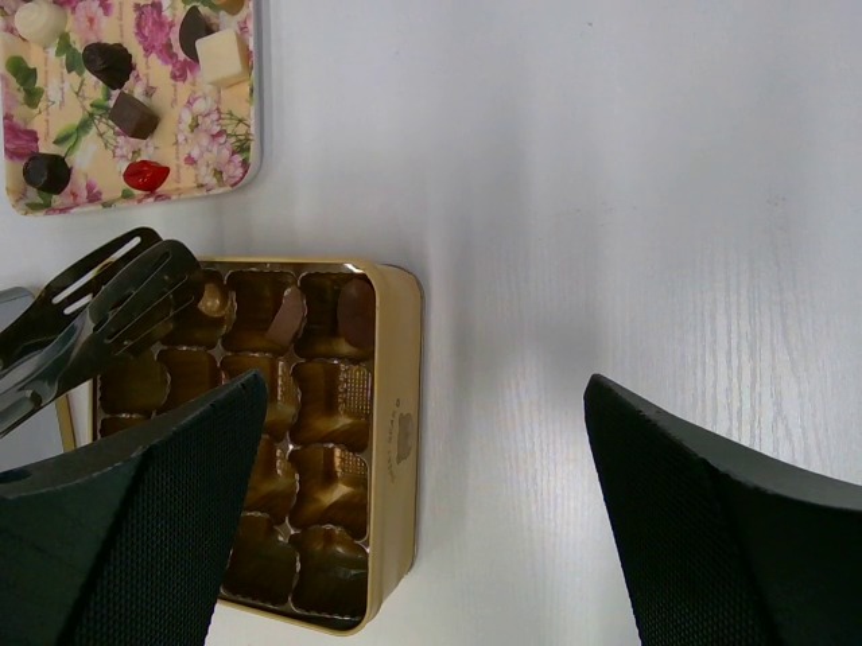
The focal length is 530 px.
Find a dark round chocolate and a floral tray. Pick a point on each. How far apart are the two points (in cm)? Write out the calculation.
Dark round chocolate: pixel (46, 171), depth ≈ 35.9 cm
Floral tray: pixel (55, 101), depth ≈ 37.2 cm
Difference in the image plane ≈ 5.4 cm
Depth difference = 37.2 - 35.9 = 1.3 cm
Straight-line distance = sqrt(difference in the image plane^2 + depth difference^2) = sqrt(5.4^2 + 1.3^2) = 5.6 cm
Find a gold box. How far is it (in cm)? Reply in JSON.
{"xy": [330, 501], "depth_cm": 28.6}
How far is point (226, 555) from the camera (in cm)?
12.2
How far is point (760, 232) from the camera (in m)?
0.237
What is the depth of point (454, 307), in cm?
28.5
